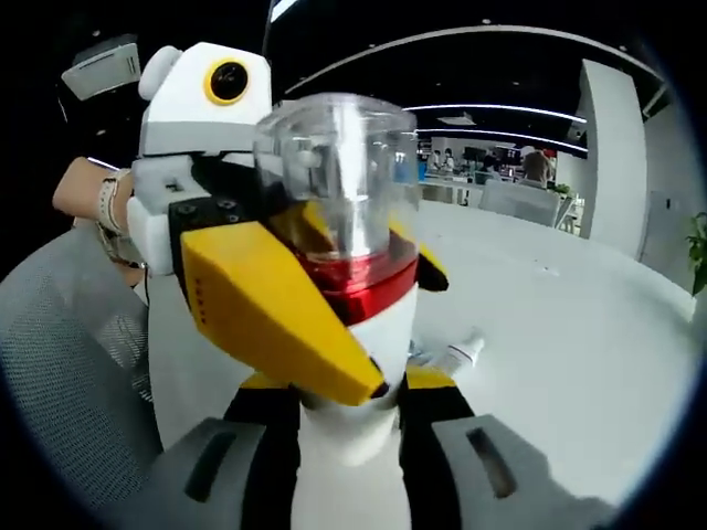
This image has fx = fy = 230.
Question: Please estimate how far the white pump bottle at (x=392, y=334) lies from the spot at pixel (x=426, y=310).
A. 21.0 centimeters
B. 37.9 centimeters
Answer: A. 21.0 centimeters

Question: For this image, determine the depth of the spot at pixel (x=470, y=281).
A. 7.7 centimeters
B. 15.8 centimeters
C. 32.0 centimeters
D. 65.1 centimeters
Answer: C. 32.0 centimeters

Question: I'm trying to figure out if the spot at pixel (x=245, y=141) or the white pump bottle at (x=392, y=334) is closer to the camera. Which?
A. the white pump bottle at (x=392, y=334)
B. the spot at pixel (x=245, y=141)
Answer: A. the white pump bottle at (x=392, y=334)

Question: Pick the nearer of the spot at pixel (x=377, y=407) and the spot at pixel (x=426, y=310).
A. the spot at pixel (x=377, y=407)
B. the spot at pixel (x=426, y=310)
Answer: A. the spot at pixel (x=377, y=407)

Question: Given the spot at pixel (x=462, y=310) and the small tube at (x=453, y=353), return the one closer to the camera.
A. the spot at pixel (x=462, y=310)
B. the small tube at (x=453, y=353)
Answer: B. the small tube at (x=453, y=353)

